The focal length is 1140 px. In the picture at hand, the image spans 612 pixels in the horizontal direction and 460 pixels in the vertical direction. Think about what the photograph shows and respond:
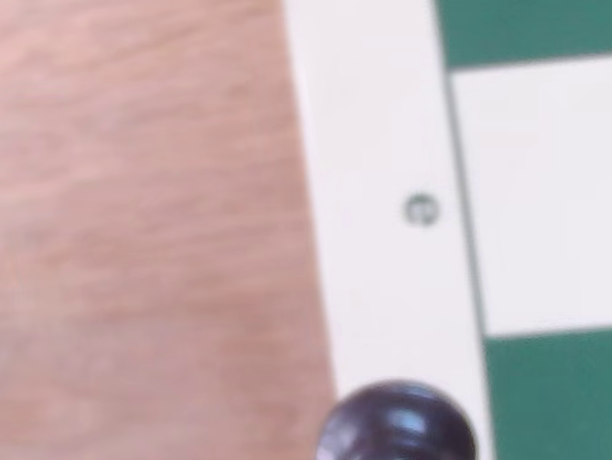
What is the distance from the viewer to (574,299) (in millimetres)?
157

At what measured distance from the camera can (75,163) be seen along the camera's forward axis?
173 mm

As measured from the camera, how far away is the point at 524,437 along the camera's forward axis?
0.526ft

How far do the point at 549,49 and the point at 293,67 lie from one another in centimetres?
3.7

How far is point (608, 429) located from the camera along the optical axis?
6.20 inches

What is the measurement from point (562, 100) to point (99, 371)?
0.082 metres

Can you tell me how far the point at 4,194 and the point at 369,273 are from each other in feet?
0.198

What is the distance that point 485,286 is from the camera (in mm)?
160

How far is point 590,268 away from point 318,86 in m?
0.047

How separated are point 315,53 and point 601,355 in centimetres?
6.0

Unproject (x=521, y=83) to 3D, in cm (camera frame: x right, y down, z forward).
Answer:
(3.0, -2.1, 15.6)

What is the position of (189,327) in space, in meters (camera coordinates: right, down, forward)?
(-0.018, 0.015, 0.171)

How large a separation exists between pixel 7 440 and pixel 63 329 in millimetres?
23

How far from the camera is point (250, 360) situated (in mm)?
170

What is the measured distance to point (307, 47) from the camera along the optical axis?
0.534 feet

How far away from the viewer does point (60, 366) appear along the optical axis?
0.581 ft

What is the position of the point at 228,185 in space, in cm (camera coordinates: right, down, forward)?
(-1.2, -0.7, 16.8)

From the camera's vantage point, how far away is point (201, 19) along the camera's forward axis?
167 millimetres
